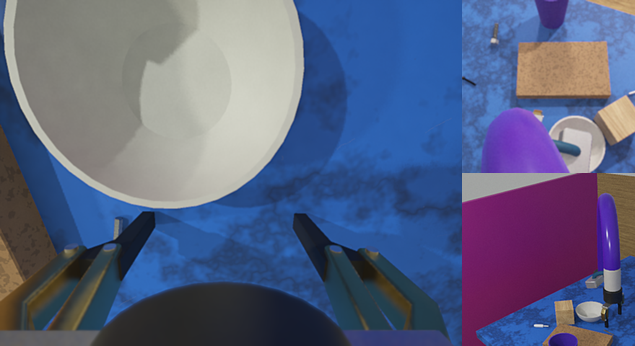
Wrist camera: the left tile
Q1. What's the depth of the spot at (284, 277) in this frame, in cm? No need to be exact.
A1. 15 cm

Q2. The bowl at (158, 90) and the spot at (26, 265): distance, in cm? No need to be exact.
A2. 11 cm

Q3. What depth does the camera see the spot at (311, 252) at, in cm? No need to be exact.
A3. 10 cm

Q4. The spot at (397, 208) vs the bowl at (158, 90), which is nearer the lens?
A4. the bowl at (158, 90)

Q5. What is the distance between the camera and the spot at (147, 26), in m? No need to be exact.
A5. 0.10 m

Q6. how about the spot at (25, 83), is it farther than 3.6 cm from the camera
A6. yep

